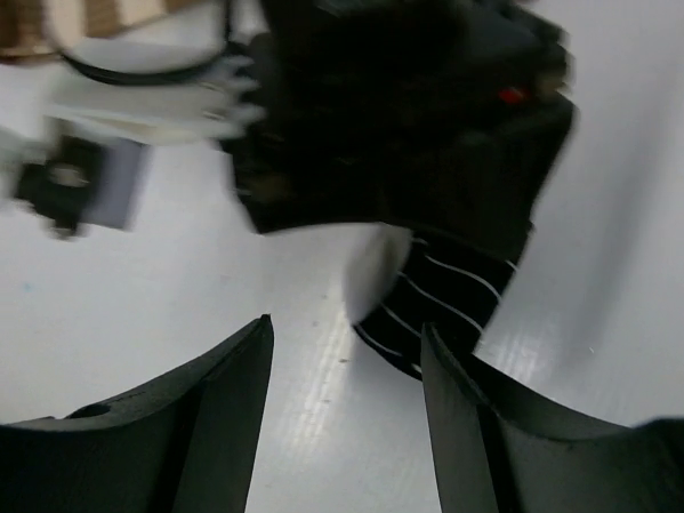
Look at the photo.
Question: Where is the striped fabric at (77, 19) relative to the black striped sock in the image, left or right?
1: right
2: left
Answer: 2

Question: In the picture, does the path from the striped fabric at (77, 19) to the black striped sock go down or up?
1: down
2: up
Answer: 1

